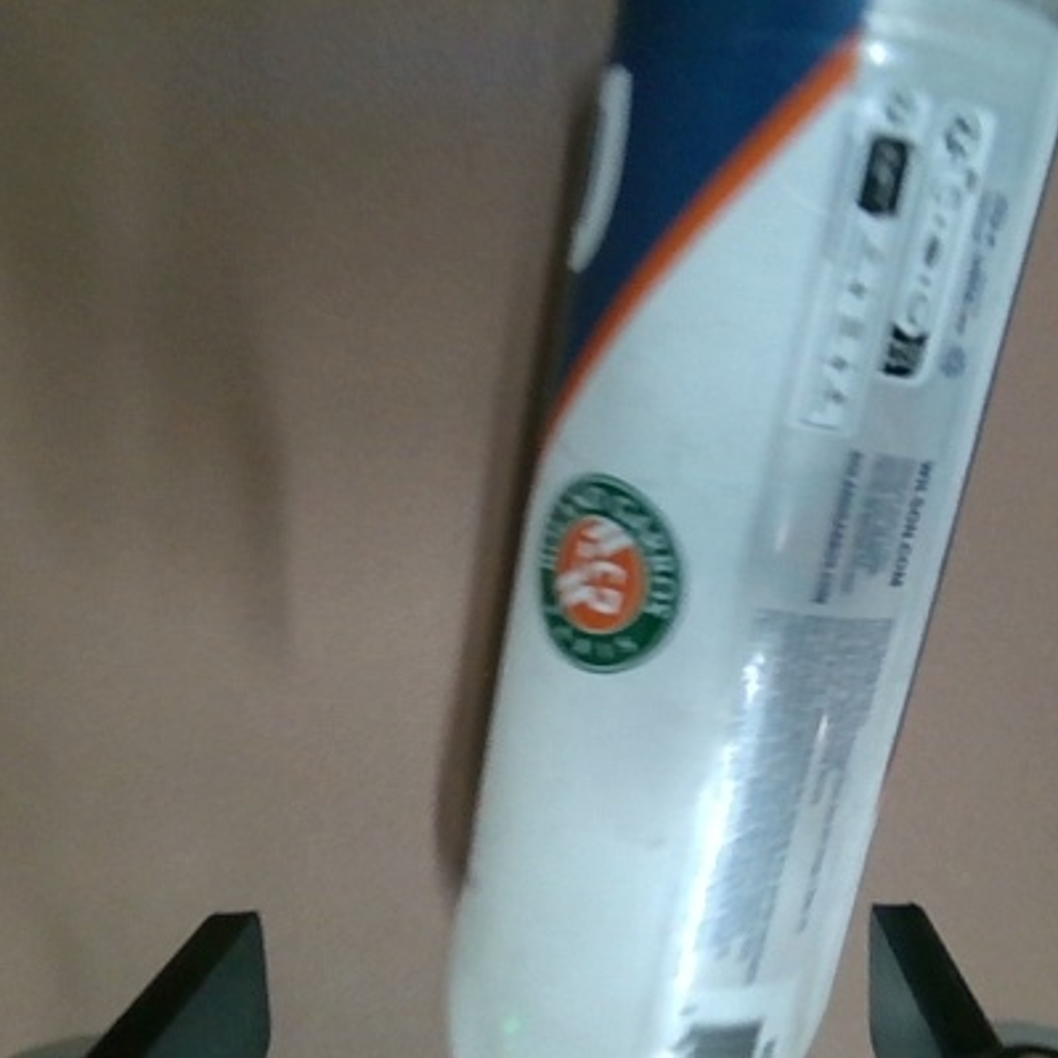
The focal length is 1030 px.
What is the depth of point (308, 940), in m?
0.24
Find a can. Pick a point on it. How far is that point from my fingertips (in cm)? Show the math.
Where the fingertips would meet: pixel (570, 926), depth ≈ 16.4 cm
Can: pixel (833, 91), depth ≈ 13.2 cm
Ahead = object depth - fingertip depth = 13.2 - 16.4 = -3.2 cm
Right of the fingertips ≈ 3.6 cm
Down from the fingertips ≈ -11.9 cm
Distance = √(ahead² + right² + down²) = √((-3.2)² + 3.6² + (-11.9)²) = 12.8 cm
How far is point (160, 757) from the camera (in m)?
0.22
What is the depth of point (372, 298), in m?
0.20
